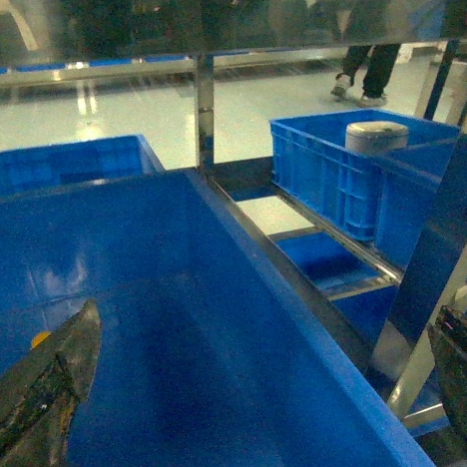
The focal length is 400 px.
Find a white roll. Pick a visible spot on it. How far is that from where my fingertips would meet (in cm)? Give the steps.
Where the fingertips would meet: pixel (262, 328), depth ≈ 10.0 cm
White roll: pixel (375, 137), depth ≈ 91.2 cm
Ahead = object depth − fingertip depth = 91.2 − 10.0 = 81.2 cm
Right of the fingertips ≈ 32.7 cm
Down from the fingertips ≈ -25.0 cm
Total distance = √(ahead² + right² + down²) = √(81.2² + 32.7² + (-25.0)²) = 91.0 cm
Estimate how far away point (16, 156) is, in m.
0.893
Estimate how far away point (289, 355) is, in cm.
31.9
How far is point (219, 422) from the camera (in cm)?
42.2
